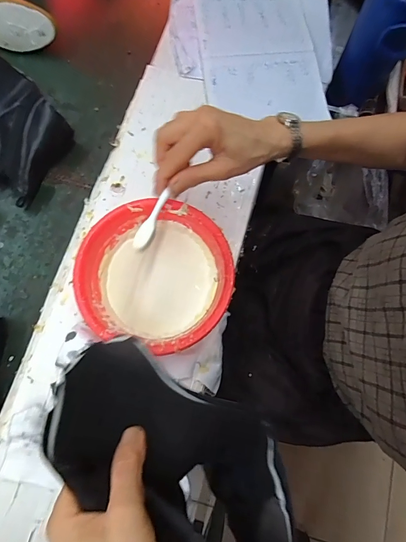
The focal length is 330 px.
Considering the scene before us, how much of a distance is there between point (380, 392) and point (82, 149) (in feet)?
1.778

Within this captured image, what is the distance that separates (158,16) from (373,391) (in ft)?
2.336

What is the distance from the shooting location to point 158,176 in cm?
34.9

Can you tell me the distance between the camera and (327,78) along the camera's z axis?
57.2 cm

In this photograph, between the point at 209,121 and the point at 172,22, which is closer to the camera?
the point at 209,121

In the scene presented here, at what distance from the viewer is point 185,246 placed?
48.1cm

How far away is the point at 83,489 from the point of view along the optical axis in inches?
10.22

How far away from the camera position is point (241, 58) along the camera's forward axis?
547 millimetres

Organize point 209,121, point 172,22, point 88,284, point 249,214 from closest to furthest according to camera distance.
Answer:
point 209,121 → point 88,284 → point 249,214 → point 172,22

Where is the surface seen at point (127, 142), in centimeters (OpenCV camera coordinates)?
(-12.1, -20.9, 52.2)

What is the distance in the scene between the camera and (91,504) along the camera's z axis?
0.261m

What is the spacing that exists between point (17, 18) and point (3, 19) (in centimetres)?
2.4

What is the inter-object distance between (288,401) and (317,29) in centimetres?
65.4

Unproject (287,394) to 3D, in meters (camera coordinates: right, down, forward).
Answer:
(0.124, 0.177, 0.492)

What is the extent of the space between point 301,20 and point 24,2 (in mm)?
490

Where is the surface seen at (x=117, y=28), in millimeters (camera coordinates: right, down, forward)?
(-166, -468, 605)

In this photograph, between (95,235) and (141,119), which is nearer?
(95,235)

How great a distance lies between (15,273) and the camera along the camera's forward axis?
20.53 inches

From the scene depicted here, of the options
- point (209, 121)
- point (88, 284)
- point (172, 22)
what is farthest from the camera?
point (172, 22)

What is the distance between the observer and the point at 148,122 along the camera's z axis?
1.739 feet

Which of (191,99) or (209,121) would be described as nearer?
(209,121)

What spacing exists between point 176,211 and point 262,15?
17.43 inches

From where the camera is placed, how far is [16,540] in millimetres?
430
